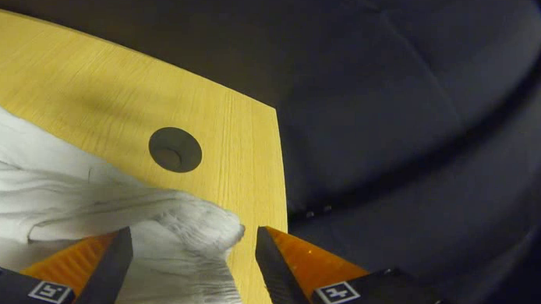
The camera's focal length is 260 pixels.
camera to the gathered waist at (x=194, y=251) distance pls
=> The gathered waist at (x=194, y=251) sits about 0.200 m away.
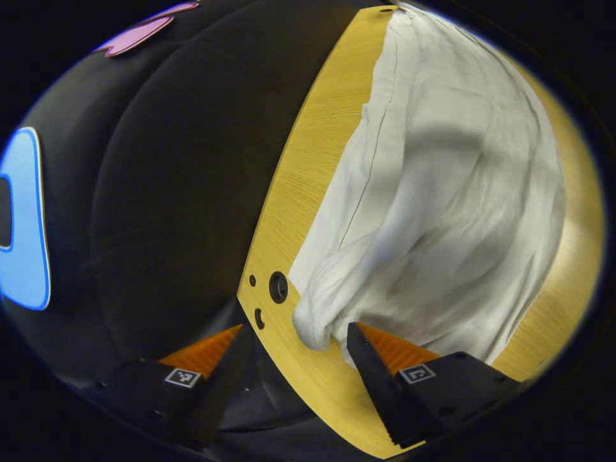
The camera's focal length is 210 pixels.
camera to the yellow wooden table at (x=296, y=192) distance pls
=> The yellow wooden table at (x=296, y=192) sits about 0.296 m away.
